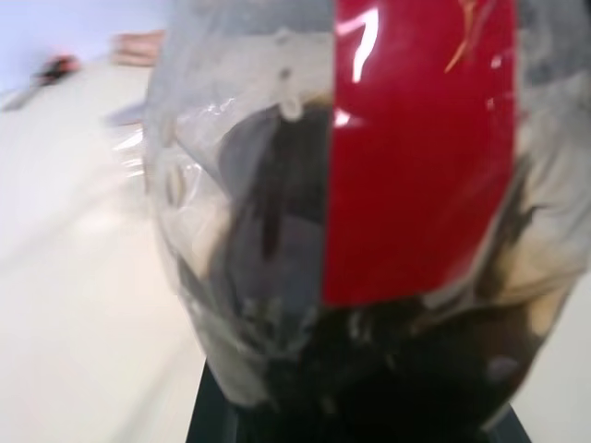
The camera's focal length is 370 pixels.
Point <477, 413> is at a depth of 0.070m.
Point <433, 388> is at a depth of 0.088m.
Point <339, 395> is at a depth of 0.081m.
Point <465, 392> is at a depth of 0.085m.
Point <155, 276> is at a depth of 0.205m.
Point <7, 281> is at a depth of 0.216m.
